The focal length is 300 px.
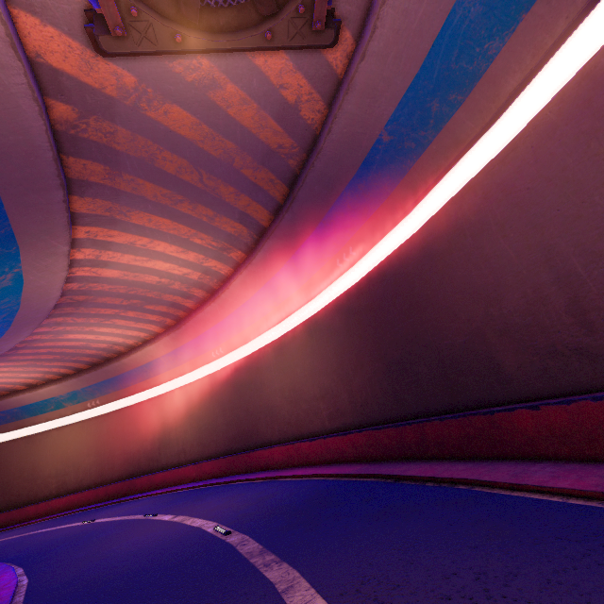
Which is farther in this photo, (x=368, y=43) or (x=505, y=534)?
(x=368, y=43)

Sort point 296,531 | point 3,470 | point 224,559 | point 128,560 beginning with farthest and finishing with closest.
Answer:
point 3,470 → point 128,560 → point 296,531 → point 224,559

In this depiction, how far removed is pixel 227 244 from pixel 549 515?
15.3 metres

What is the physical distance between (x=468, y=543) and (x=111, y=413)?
3327 cm

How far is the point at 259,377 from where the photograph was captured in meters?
21.1

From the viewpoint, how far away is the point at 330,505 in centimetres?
880

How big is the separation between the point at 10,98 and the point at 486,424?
48.3 feet

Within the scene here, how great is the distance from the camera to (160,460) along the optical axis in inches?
1027

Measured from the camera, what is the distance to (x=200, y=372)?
26.1 m

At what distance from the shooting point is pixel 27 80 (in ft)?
22.9

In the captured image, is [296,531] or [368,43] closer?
[296,531]

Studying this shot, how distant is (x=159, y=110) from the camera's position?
9.23 m

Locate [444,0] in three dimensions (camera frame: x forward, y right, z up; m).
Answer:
(7.06, 3.34, 7.05)

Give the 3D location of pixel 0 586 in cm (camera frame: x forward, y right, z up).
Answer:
(897, -895, -845)

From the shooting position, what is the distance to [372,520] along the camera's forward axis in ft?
22.5

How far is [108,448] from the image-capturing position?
2859 centimetres

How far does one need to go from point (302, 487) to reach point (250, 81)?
570 inches

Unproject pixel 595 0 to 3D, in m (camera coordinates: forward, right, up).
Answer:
(5.99, 5.83, 5.98)

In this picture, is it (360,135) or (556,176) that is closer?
(556,176)

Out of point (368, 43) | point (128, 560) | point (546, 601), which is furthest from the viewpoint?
point (128, 560)

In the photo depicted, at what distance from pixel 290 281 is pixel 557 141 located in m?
12.6

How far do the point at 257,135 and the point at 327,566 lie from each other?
1208 cm

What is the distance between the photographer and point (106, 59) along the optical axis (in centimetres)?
771
